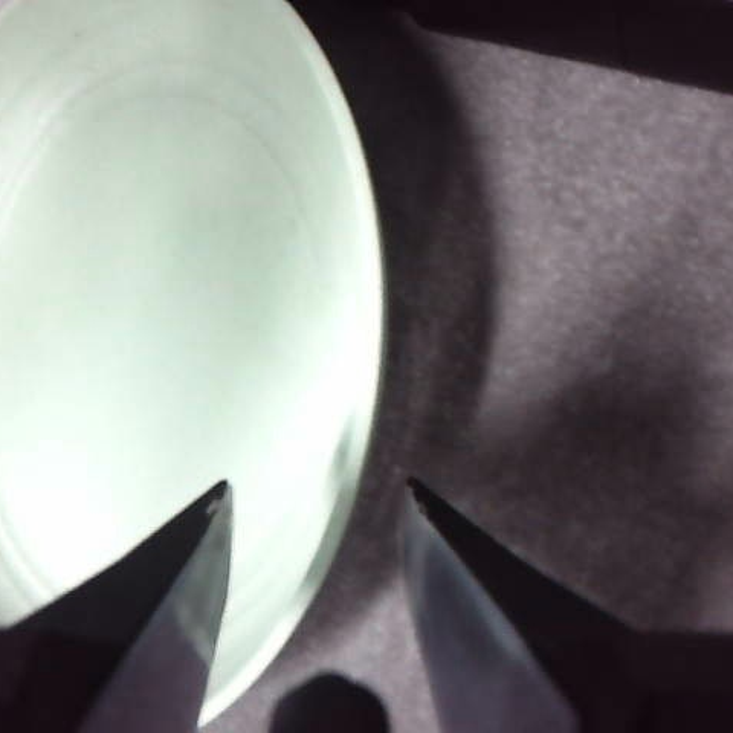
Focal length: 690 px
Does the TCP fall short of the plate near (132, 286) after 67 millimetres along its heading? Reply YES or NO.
YES
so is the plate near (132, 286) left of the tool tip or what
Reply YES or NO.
YES
